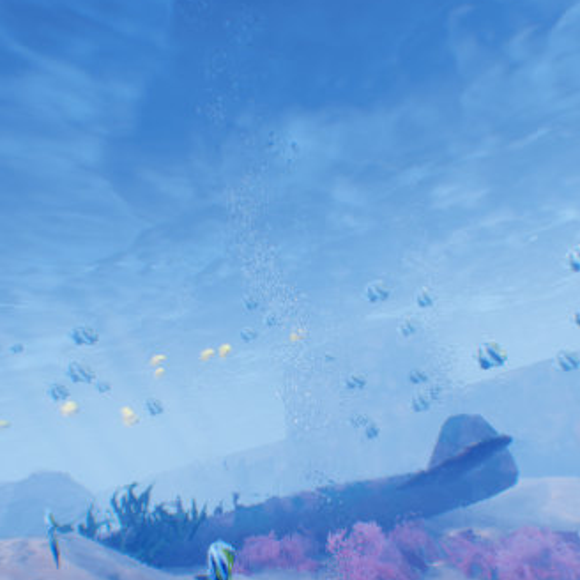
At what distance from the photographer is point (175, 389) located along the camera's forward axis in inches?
1875

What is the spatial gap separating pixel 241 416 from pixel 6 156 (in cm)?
6417

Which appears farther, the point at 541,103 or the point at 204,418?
the point at 204,418

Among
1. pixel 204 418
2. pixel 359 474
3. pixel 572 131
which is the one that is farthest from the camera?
pixel 204 418

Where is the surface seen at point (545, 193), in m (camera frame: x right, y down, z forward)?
(10.48, -3.74, 23.85)

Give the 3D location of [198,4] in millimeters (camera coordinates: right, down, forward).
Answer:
(-1707, -5260, 11644)

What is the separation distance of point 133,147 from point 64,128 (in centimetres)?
178

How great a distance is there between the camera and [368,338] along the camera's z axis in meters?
32.9

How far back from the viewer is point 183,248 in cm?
2158

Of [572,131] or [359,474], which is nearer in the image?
[572,131]

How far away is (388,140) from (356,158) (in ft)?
3.63

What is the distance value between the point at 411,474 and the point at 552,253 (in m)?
25.0

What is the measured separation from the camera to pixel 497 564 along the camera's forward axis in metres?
9.43

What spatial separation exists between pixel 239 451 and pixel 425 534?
22922 mm

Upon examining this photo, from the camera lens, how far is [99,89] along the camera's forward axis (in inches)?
518

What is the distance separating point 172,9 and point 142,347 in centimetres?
2403

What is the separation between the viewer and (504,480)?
11580 millimetres

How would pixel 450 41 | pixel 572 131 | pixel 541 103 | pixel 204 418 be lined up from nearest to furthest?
pixel 450 41 → pixel 541 103 → pixel 572 131 → pixel 204 418

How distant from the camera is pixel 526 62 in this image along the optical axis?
50.7 feet

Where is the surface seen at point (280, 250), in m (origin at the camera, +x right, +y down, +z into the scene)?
(-0.38, -1.44, 23.66)

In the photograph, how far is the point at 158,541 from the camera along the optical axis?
8.26 metres

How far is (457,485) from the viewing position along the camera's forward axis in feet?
37.0

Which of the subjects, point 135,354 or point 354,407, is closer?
point 354,407
